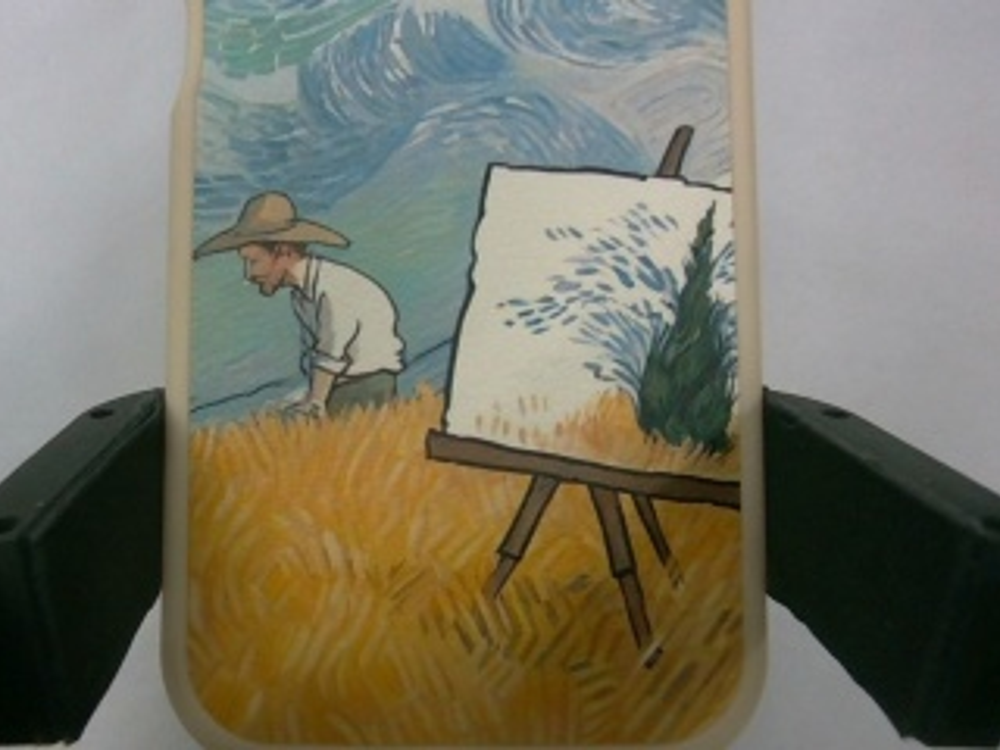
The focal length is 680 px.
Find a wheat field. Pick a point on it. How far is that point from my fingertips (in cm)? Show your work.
Where the fingertips would meet: at (458, 420), depth ≈ 11.4 cm
Wheat field: at (357, 648), depth ≈ 8.0 cm
Ahead = object depth - fingertip depth = 8.0 - 11.4 = -3.4 cm
Right of the fingertips ≈ -1.5 cm
Down from the fingertips ≈ 2.5 cm
Distance = √(ahead² + right² + down²) = √((-3.4)² + (-1.5)² + 2.5²) = 4.5 cm
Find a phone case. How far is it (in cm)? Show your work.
Pixel: (467, 460)
Edge pixels: (173, 373), (757, 373)
Span in pixels = 757 - 173 = 584 px
Real span ≈ 7.2 cm
Distance = focal length · real span / span in pixels = 680 · 7.2 / 584 = 8.4 cm
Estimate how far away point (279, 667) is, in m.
0.08
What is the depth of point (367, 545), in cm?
8.1
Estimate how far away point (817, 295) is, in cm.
15.0
